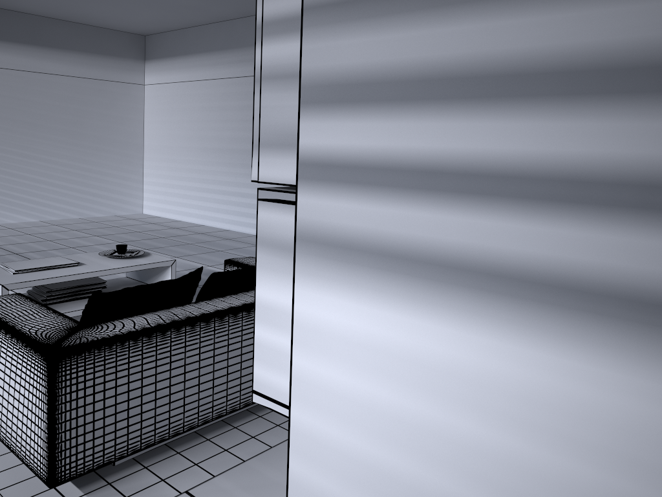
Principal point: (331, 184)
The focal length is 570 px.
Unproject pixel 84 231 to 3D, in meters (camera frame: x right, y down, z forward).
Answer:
(-3.36, 0.64, 7.76)

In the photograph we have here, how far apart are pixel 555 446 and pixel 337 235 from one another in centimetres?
32

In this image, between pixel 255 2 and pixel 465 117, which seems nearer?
pixel 465 117

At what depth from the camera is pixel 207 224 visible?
28.7ft

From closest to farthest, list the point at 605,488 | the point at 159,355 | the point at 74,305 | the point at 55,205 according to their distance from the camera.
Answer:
1. the point at 605,488
2. the point at 159,355
3. the point at 74,305
4. the point at 55,205

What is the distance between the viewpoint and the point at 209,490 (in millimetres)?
2092

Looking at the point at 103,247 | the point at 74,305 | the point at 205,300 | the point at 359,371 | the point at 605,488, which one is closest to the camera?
the point at 605,488

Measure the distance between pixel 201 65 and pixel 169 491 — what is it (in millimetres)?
7417

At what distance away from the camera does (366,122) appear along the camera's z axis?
0.66 m

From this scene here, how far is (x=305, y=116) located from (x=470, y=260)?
0.92 ft

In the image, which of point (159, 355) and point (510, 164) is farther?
point (159, 355)

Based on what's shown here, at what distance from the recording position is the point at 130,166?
9.69 meters

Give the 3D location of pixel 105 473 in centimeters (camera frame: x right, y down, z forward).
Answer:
(-86, 110, 217)

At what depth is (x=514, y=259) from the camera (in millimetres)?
550

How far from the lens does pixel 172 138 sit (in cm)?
928

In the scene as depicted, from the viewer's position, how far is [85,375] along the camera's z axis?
2.01 metres

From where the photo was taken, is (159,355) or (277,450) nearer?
(159,355)

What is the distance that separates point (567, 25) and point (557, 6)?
20 mm

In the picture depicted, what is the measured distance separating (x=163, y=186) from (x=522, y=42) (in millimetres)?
9447

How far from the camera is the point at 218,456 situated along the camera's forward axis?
2315mm

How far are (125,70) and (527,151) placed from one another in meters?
9.85

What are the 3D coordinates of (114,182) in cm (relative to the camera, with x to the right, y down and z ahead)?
(-361, -5, 950)

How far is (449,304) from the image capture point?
0.60 metres
